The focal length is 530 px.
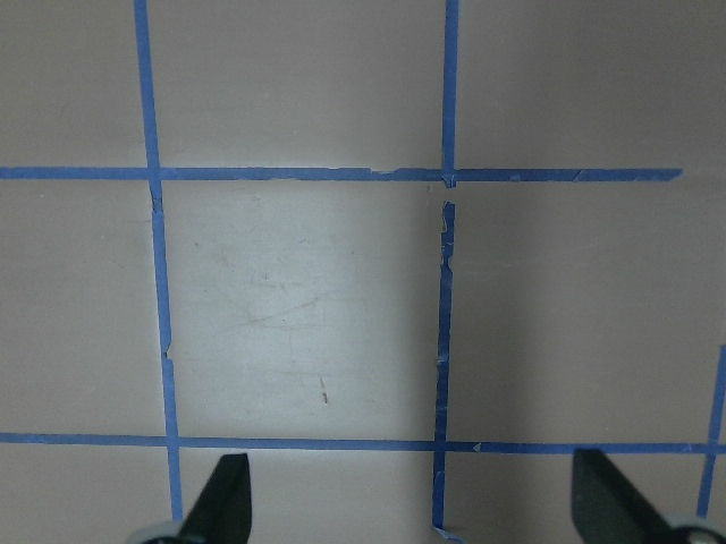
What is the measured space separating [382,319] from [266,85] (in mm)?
212

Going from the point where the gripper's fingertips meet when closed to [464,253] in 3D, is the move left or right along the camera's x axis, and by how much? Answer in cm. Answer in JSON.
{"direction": "right", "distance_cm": 6.9}

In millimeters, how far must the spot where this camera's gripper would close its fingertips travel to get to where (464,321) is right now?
297

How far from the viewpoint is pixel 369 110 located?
0.415 meters

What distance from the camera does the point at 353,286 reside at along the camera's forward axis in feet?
1.457

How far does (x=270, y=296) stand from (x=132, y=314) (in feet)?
0.398

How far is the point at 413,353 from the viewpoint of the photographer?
45.4 cm

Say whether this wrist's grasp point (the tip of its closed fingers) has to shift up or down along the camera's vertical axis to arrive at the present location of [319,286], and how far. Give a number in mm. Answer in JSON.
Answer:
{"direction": "up", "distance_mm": 47}

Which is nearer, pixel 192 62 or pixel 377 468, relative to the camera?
pixel 192 62

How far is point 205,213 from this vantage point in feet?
1.425

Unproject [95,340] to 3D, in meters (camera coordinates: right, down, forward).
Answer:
(-0.236, 0.058, 0.459)

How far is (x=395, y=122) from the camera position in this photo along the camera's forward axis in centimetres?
41.7

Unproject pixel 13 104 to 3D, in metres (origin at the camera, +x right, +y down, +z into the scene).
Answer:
(-0.283, -0.136, 0.420)

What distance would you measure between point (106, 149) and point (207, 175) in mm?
84

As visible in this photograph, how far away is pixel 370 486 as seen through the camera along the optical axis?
48.1cm

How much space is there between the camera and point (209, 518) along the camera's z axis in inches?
4.44

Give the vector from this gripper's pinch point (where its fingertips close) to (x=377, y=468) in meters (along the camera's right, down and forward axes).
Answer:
(-0.002, 0.119, 0.317)

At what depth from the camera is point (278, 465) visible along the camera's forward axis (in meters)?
0.479

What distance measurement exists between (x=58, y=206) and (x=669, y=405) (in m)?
0.548

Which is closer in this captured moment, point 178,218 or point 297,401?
point 178,218

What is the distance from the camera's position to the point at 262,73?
411 millimetres

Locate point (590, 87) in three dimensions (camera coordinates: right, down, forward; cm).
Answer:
(17.4, -14.5, 40.8)

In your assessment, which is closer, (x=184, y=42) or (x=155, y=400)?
(x=184, y=42)

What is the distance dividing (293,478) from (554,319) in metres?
0.273

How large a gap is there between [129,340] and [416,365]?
25.0cm
